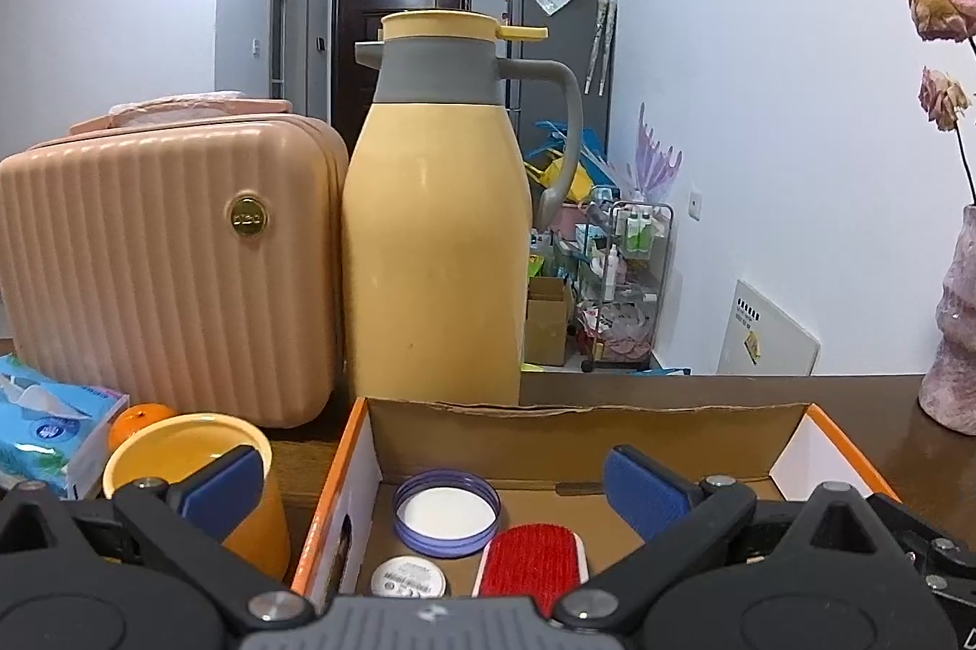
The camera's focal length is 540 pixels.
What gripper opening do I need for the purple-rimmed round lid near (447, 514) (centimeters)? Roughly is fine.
7 cm, roughly.
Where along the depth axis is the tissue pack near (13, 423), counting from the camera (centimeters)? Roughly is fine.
It's roughly 28 cm from the lens.
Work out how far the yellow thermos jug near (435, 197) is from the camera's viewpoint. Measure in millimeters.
Maybe 333 mm.
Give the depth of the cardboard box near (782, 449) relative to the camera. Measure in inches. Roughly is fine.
Close to 13 in.
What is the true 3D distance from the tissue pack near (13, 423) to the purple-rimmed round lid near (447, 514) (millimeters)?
approx 302 mm
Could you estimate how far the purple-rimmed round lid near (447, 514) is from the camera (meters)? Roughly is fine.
I'd say 0.32 m.
